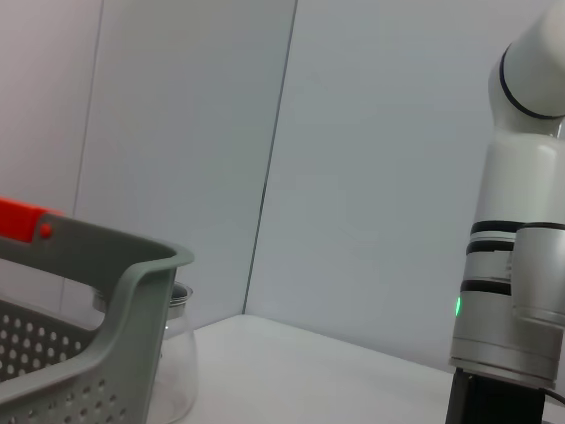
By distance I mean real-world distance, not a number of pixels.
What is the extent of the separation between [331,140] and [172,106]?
0.933ft

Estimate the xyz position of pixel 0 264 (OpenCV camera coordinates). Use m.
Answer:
(-0.236, 0.044, 0.518)

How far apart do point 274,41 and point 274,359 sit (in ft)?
1.429

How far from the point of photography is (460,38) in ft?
2.676

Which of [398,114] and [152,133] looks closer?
[152,133]

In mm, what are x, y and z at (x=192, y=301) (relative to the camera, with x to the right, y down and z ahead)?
(-118, 118, 804)

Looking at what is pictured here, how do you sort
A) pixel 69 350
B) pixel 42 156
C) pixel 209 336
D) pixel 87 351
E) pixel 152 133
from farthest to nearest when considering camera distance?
pixel 209 336 → pixel 152 133 → pixel 42 156 → pixel 69 350 → pixel 87 351

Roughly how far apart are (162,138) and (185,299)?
0.686 ft

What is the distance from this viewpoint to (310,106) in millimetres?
894

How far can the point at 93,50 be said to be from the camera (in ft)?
1.831

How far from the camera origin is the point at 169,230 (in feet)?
2.370

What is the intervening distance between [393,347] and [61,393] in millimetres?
676

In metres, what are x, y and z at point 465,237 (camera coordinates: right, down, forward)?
(0.248, 0.035, 0.825)

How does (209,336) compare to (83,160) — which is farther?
(209,336)

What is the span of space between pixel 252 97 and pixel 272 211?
182mm

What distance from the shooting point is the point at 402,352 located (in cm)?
86.1

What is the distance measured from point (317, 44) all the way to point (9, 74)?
19.70 inches

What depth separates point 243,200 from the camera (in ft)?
2.862

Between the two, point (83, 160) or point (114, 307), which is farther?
point (83, 160)

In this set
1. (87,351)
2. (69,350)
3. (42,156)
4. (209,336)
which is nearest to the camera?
(87,351)

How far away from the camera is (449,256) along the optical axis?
32.82 inches

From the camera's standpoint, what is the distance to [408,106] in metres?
0.844

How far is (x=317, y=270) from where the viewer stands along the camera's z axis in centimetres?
90.2
